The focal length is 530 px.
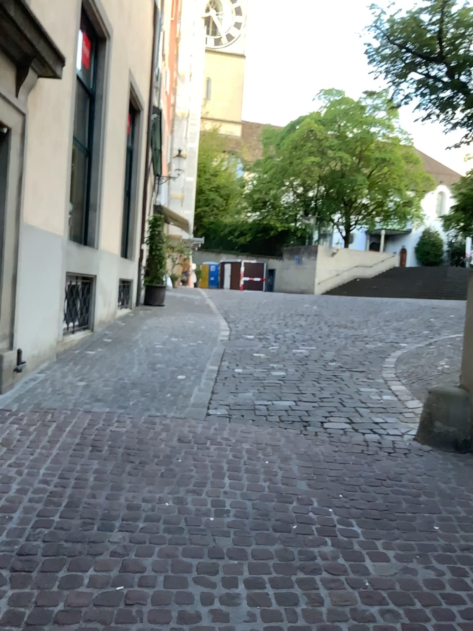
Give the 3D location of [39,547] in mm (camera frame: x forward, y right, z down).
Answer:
(2434, -907, 1102)

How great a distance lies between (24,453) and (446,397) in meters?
3.06

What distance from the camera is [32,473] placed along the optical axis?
10.5 feet

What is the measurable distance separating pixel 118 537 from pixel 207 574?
515mm

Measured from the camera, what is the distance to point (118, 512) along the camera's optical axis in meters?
2.79

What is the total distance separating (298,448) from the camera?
3.94 m

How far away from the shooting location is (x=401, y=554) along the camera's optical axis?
2547mm

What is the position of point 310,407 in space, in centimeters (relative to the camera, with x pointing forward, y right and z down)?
(487, 69, 91)

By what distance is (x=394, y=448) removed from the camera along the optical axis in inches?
158

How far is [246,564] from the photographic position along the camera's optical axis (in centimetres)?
239

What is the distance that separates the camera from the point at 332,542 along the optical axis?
8.62 ft

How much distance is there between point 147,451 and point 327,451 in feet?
4.34

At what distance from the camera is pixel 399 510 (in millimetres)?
3014

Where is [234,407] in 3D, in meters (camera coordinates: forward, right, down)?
(4.86, -0.01, 0.90)

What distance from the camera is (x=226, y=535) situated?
2.64 metres

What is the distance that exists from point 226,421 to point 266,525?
176 cm
